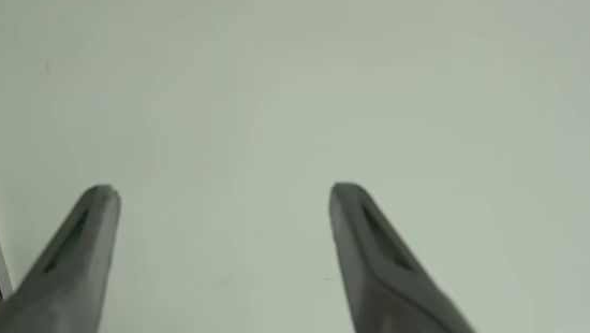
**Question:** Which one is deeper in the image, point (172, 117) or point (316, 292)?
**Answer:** Point (316, 292)

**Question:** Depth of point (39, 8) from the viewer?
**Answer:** About 607 mm

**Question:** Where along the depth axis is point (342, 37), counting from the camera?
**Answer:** About 649 mm

